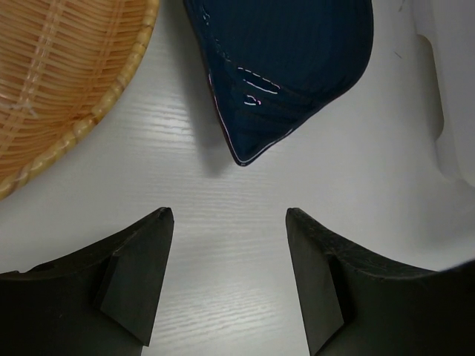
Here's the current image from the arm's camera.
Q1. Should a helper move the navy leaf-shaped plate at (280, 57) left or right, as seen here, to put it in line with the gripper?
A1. left

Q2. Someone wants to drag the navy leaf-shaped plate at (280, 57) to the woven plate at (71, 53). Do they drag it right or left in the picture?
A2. left

